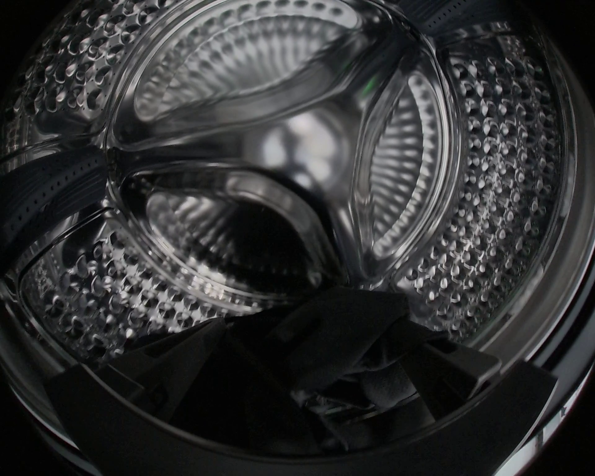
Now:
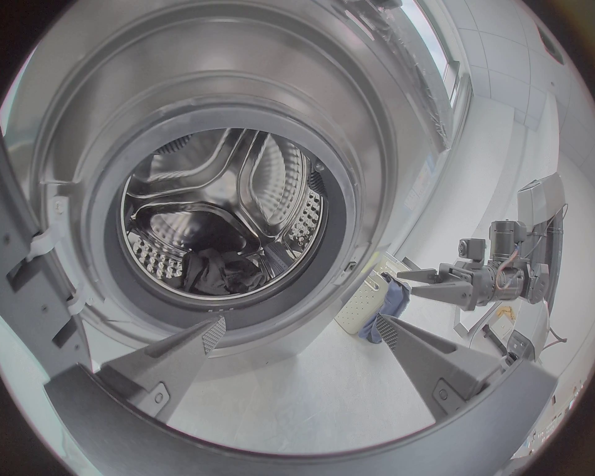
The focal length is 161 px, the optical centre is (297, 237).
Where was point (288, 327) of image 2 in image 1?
out of view
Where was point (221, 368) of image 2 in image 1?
out of view
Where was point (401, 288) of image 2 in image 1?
out of view
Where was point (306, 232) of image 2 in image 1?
[448, 281]
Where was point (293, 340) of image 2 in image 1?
out of view
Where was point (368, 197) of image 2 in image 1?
out of view
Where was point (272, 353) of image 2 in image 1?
out of view
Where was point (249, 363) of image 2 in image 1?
out of view
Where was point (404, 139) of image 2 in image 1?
out of view
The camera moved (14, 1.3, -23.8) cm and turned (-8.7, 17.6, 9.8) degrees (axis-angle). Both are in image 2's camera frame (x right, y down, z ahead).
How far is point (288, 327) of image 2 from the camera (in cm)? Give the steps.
Same point in image 1: out of view, so can't triangulate
Depth: about 31.9 cm
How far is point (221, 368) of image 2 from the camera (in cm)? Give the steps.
Same point in image 1: out of view, so can't triangulate
Depth: about 30.4 cm
